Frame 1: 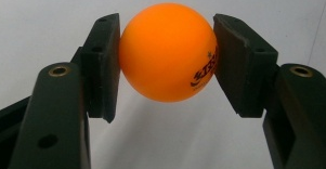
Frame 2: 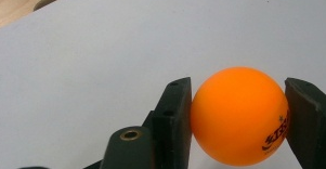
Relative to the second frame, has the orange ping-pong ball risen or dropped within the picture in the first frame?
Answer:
risen
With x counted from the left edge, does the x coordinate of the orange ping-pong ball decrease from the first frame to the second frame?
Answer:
no
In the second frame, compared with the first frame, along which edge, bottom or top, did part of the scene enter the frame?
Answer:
top
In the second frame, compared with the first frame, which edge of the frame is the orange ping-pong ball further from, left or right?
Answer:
left
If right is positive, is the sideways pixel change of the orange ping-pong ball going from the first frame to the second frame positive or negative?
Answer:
positive
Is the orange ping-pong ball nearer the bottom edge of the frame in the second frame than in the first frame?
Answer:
yes
